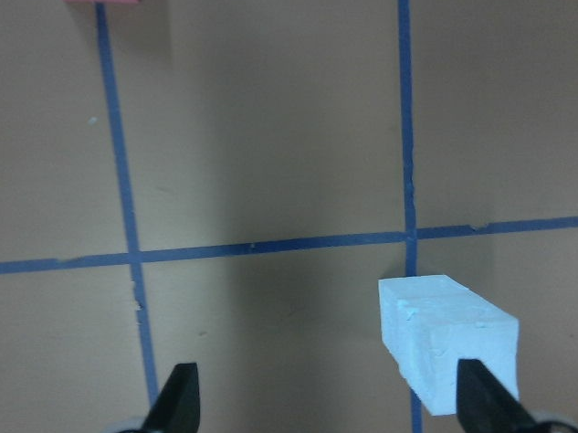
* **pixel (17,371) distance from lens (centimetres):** 37
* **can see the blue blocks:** YES
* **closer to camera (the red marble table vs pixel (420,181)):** not in the image
